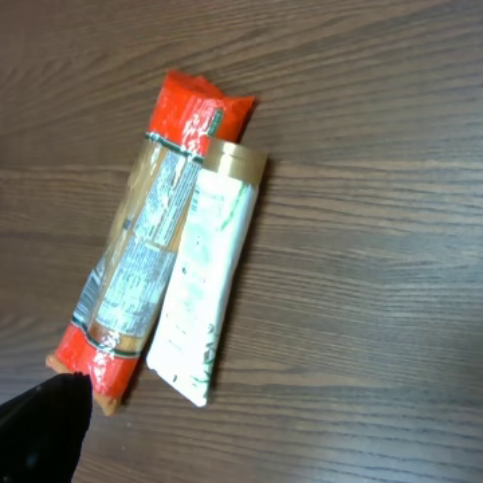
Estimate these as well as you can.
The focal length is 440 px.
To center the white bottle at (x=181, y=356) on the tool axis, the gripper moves 9.6 centimetres to the left and 16.8 centimetres down.
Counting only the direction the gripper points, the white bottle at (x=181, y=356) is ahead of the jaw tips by 21.6 centimetres.
